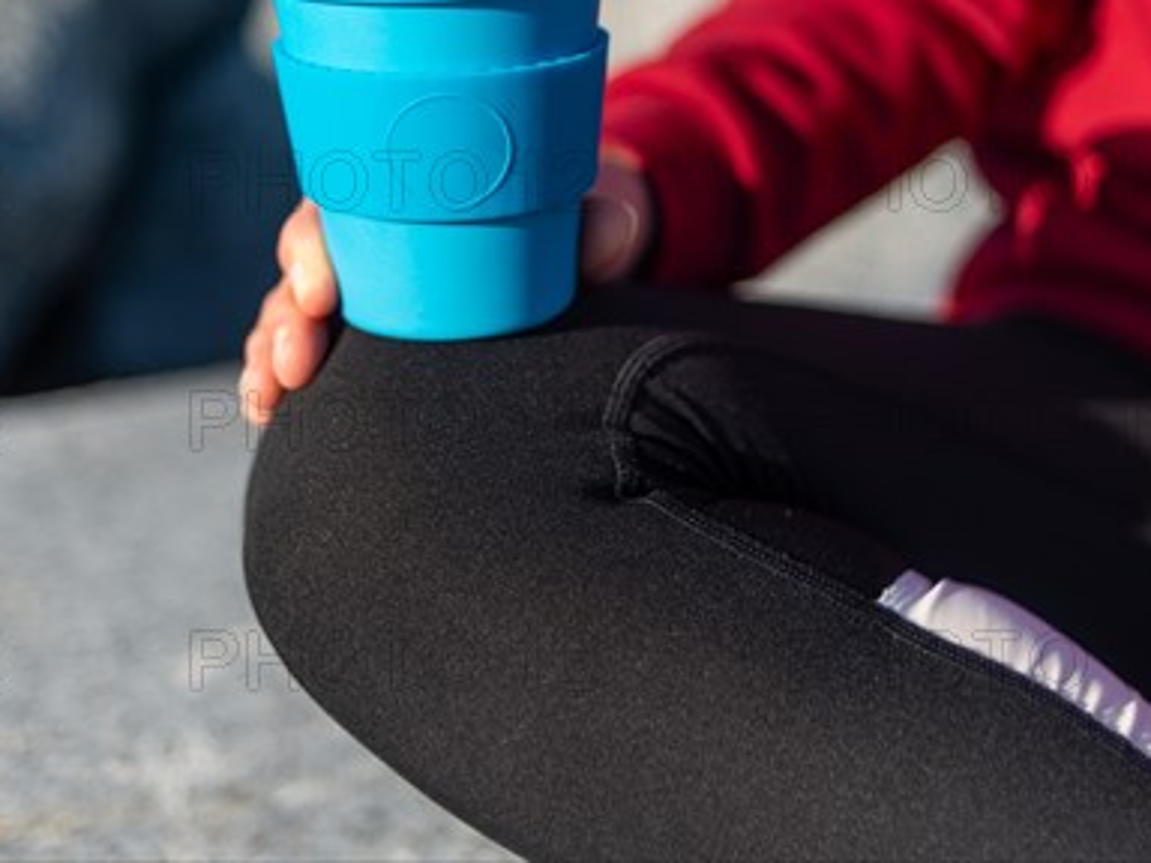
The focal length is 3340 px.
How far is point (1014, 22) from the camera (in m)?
1.06
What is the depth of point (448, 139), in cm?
84.9
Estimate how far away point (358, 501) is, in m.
0.88
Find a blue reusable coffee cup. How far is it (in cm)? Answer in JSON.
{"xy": [445, 85], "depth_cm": 84.0}
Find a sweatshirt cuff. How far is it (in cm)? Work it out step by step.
Position in the image: (678, 190)
Edges: (639, 94), (717, 283)
Span in the image = √((717 − 639)² + (283 − 94)²) = 204 px
True span ≈ 6.1 cm
Distance = focal length × true span / span in the image = 3340 × 6.1 / 204 = 99.9 cm
